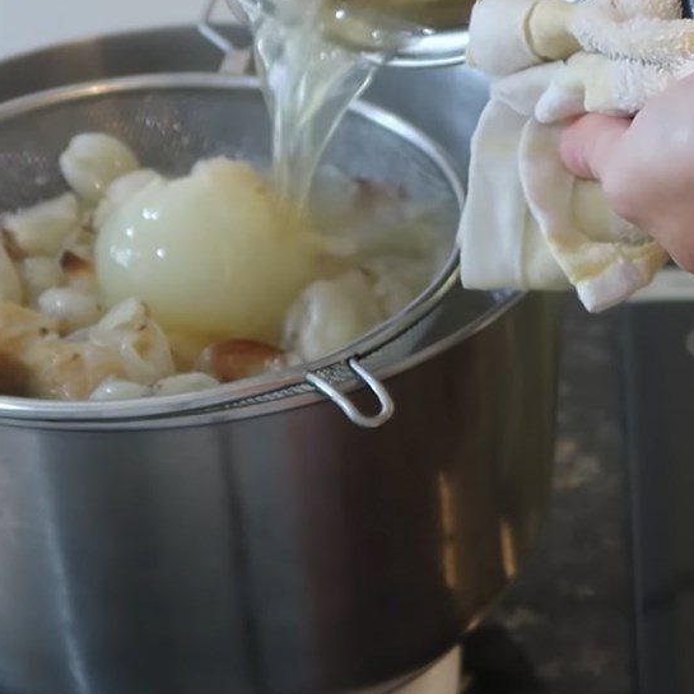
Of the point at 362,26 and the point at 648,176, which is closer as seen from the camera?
the point at 648,176

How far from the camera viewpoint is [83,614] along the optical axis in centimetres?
54

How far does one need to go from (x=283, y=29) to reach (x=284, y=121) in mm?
46

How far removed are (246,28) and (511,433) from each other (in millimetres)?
325

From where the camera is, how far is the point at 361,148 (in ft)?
2.57

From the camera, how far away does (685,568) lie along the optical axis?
745 millimetres

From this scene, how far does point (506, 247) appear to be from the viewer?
529 mm

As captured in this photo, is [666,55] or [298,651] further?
[298,651]

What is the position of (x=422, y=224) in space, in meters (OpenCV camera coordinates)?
(0.04, -0.06, 0.72)

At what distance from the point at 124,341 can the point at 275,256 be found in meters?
0.10

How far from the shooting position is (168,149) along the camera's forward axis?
2.67 feet

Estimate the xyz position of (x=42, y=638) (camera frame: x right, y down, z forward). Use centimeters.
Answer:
(-12, 11, 55)

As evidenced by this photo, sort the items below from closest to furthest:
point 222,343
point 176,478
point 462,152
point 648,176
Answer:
point 648,176, point 176,478, point 222,343, point 462,152

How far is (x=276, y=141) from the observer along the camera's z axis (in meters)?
0.71

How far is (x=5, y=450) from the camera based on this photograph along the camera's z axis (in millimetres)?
498

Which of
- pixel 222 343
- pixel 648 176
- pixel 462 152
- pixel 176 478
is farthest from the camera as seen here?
pixel 462 152

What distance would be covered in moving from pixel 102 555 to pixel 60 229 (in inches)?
10.5

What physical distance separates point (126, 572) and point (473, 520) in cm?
14

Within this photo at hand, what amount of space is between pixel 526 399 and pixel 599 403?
1.01 ft

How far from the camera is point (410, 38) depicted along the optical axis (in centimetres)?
67

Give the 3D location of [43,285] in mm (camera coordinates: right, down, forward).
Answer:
(-153, -31, 707)

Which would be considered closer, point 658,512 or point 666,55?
point 666,55

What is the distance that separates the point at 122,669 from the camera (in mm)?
554
